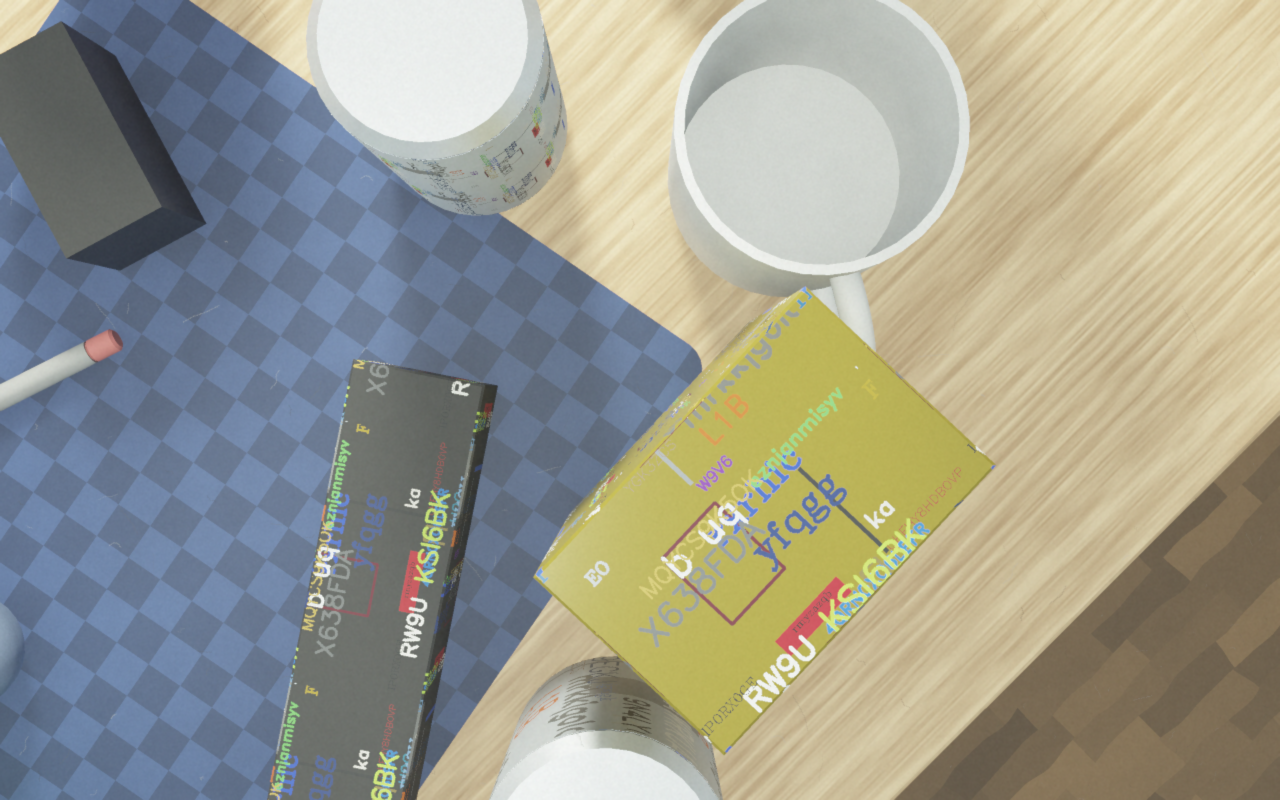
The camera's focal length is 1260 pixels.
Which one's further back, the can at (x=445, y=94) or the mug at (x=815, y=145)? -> the mug
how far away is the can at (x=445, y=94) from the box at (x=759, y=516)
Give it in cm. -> roughly 14.5 centimeters
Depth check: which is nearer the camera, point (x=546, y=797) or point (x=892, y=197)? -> point (x=546, y=797)
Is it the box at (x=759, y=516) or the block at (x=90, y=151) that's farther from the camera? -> the block
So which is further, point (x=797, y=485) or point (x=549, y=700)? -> point (x=549, y=700)
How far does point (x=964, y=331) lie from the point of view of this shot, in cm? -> roughly 47.0 centimeters
